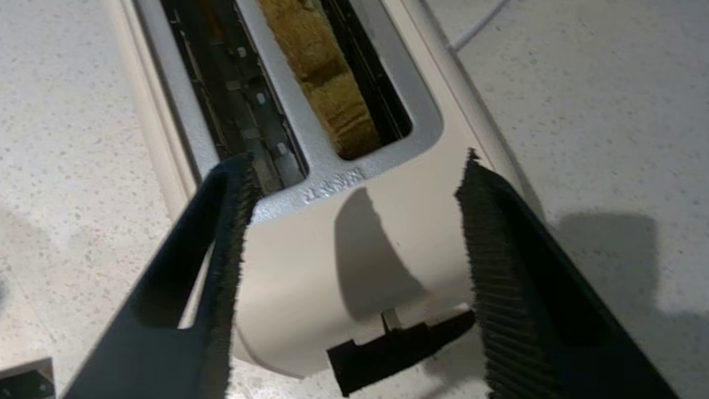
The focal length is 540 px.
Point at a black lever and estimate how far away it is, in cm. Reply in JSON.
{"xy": [391, 354], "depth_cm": 17.7}
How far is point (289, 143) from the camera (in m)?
0.19
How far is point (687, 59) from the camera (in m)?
0.37
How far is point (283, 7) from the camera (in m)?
0.16
